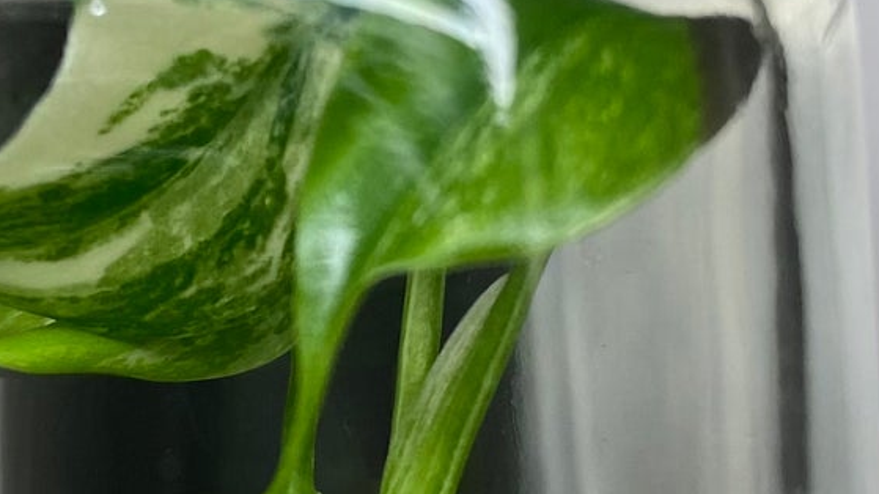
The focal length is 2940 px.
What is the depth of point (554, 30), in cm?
16.9
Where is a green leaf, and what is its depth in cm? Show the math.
Location: (492, 137)
Edge pixels: (299, 265), (728, 22)
Apparent size = √((728 − 299)² + (265 − 22)²) = 493 px
True size ≈ 2.8 cm
Distance = focal length × true size / apparent size = 2940 × 2.8 / 493 = 16.7 cm
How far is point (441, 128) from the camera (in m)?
0.166
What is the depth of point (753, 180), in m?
0.197
